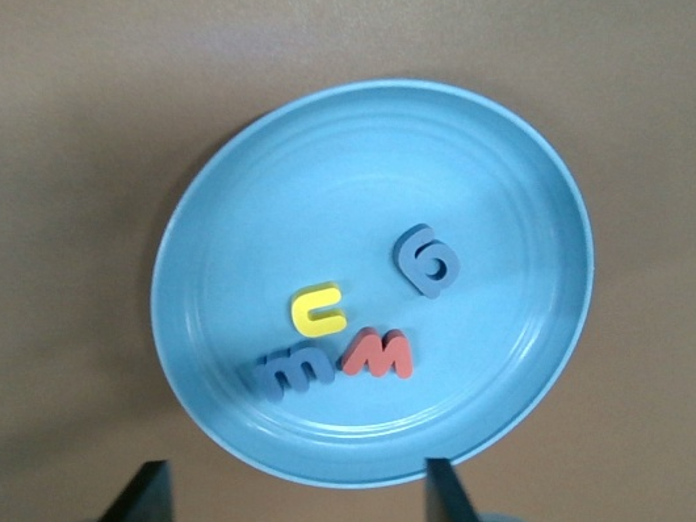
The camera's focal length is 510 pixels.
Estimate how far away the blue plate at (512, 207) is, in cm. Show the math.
True span ≈ 19.3 cm
Edges: (162, 363), (583, 202)
Span in pixels = √((583 - 162)² + (363 - 202)²) = 451 px
Distance from the camera = focal length · true span / span in pixels = 510 · 19.3 / 451 = 21.8 cm
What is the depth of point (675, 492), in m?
0.338
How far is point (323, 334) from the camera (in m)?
0.239
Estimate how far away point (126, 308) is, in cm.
23.3
